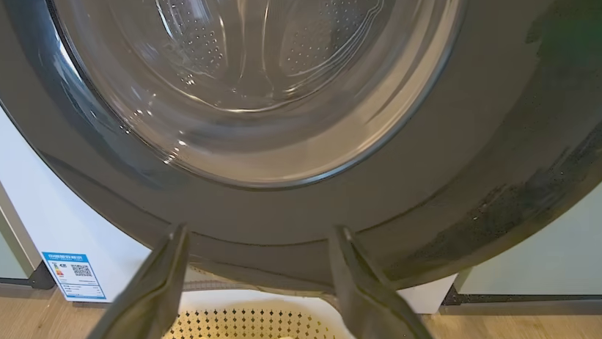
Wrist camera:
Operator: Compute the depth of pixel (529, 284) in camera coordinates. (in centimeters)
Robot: Maybe 53.5 cm.
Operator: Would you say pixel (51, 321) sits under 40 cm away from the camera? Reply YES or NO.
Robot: NO
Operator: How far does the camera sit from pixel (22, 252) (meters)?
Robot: Pixel (22, 252) sits about 0.470 m away.
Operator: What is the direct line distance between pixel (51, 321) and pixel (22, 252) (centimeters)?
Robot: Close to 14.8 cm.
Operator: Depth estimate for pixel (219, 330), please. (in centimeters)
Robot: Estimated at 46.5 cm.
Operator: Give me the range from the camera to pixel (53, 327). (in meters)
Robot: Around 0.530 m.
